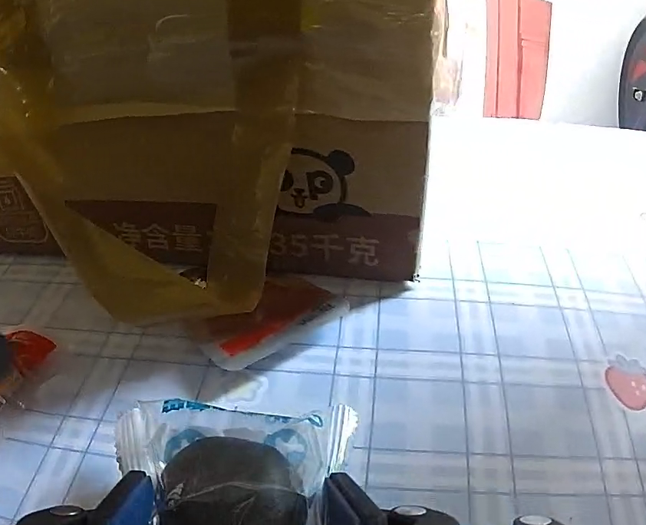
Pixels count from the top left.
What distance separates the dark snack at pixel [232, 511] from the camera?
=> Close to 4.7 inches.
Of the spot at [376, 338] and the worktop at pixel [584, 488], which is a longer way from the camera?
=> The spot at [376, 338] is farther.
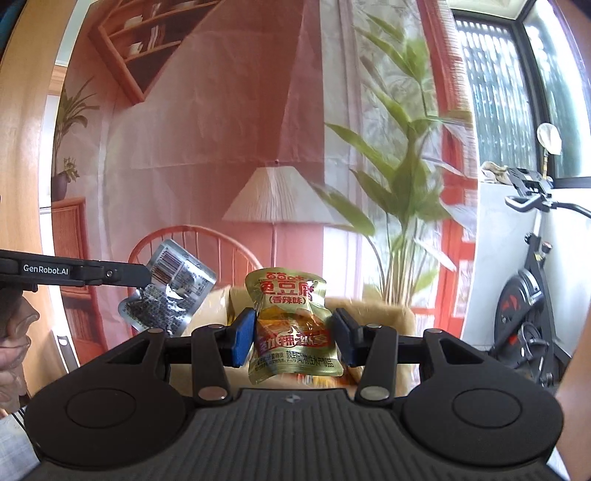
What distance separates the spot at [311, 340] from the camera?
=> Close to 4.8 inches.
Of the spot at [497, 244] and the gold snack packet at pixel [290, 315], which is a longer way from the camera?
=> The spot at [497, 244] is farther.
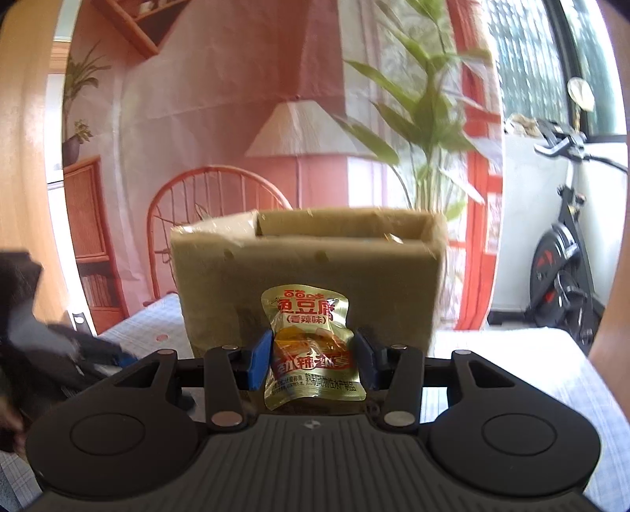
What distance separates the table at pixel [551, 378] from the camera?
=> Close to 11.8 inches.
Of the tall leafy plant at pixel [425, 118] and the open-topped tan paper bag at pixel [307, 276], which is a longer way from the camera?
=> The tall leafy plant is farther.
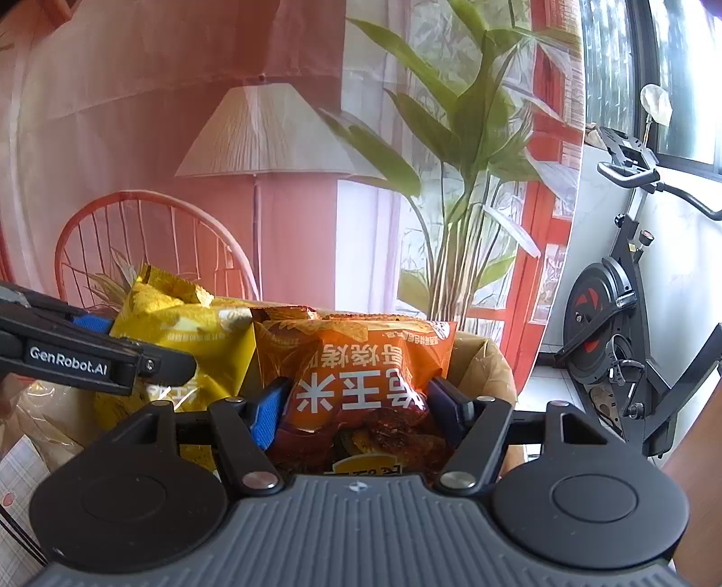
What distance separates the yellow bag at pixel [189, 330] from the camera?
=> Close to 7.2 inches.
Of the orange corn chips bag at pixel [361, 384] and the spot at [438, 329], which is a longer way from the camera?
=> The spot at [438, 329] is farther.
